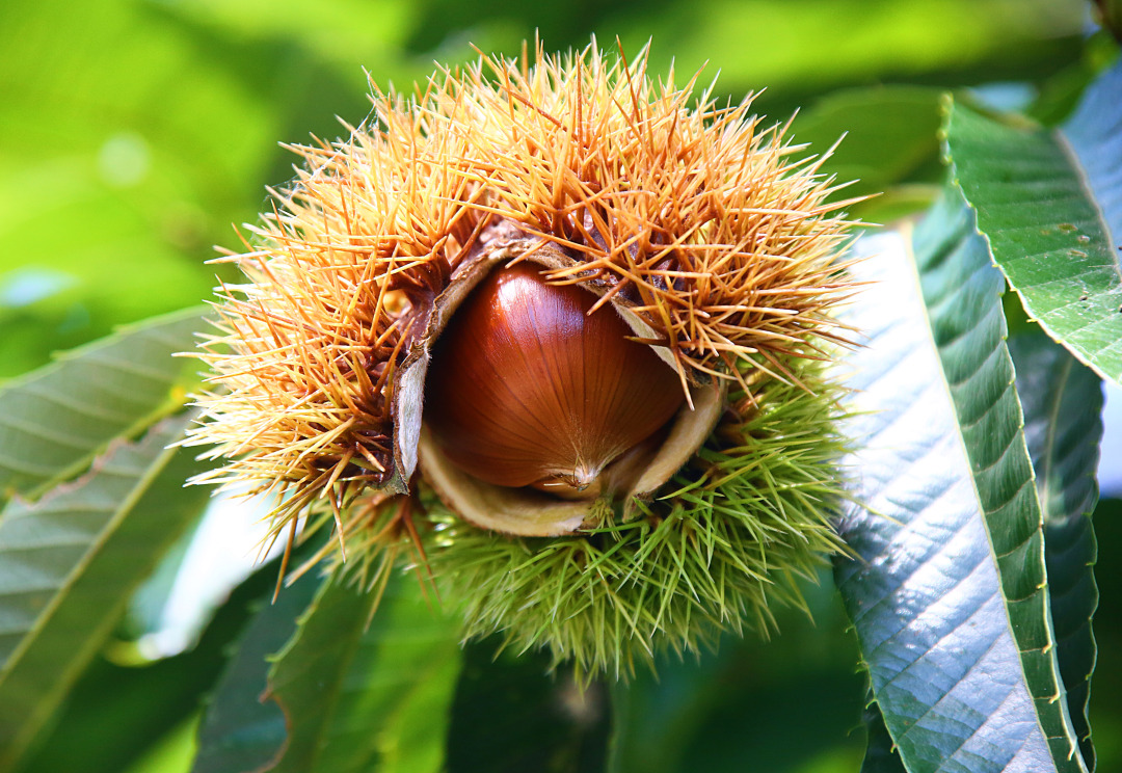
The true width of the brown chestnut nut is 2.8 cm.
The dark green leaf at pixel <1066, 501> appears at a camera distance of 15.4 cm.
